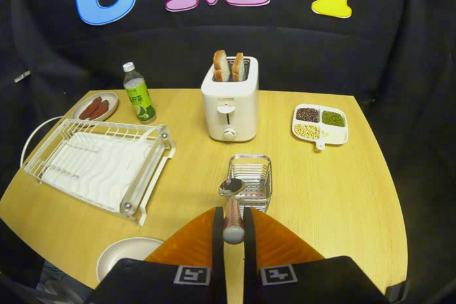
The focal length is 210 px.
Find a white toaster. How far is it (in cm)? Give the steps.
Pixel: (228, 97)
Endpoints: (202, 99), (257, 99)
Span in pixels = 257 - 202 = 55 px
Physical span ≈ 11.3 cm
Distance = focal length * physical span / span in pixels = 210 * 11.3 / 55 = 43.1 cm
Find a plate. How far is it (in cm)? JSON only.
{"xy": [134, 247], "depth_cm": 29.0}
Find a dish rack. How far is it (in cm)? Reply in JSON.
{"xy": [99, 160], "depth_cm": 46.2}
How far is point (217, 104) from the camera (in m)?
0.434
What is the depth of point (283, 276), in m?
0.060
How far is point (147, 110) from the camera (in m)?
0.553
